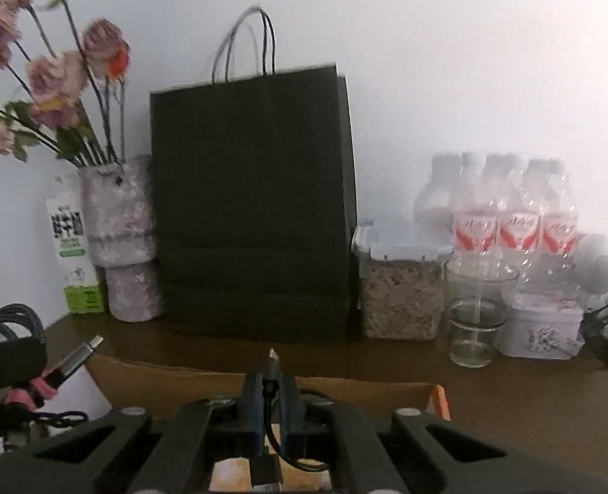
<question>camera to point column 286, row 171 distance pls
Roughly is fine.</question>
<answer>Approximately 45 centimeters.</answer>
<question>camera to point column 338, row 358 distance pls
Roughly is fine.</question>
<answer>Approximately 46 centimeters.</answer>
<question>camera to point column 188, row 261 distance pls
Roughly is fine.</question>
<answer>Approximately 51 centimeters.</answer>
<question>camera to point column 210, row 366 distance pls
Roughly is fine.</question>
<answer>Approximately 45 centimeters.</answer>
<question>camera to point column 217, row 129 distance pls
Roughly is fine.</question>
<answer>Approximately 46 centimeters.</answer>
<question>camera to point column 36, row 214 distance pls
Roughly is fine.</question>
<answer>Approximately 70 centimeters.</answer>
